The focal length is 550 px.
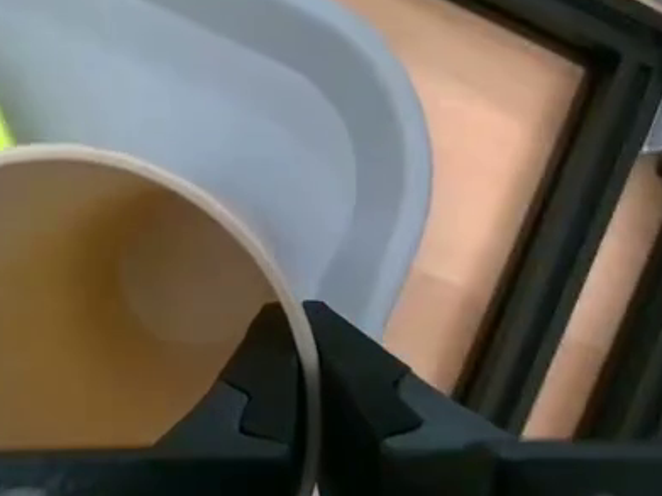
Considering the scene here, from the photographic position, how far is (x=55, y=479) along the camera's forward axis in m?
0.031

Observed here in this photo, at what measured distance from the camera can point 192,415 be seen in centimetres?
6.2

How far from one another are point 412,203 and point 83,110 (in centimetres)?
11.9

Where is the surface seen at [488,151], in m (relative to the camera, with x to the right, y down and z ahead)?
(0.064, -0.040, 0.240)

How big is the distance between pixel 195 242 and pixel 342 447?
9.9 cm

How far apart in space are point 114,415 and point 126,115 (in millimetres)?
105

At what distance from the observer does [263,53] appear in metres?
0.195

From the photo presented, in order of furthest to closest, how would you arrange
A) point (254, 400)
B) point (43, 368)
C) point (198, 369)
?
1. point (198, 369)
2. point (43, 368)
3. point (254, 400)

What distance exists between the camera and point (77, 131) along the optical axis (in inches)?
7.18

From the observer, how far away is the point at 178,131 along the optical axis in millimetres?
190

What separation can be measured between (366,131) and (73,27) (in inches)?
4.34

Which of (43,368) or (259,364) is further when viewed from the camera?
(43,368)

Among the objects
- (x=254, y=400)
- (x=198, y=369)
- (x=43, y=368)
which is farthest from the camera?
(x=198, y=369)

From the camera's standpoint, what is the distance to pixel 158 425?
0.138m

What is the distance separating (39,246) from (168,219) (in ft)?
0.140

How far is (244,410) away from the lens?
6.4cm

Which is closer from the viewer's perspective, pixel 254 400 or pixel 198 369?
pixel 254 400

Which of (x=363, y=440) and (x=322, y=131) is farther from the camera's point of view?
(x=322, y=131)

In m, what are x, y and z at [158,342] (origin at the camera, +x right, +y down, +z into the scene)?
(-0.053, 0.029, 0.162)

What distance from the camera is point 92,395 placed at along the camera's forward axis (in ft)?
0.443

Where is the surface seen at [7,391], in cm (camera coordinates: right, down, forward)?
(-7.4, 3.3, 11.6)

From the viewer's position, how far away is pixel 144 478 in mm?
32
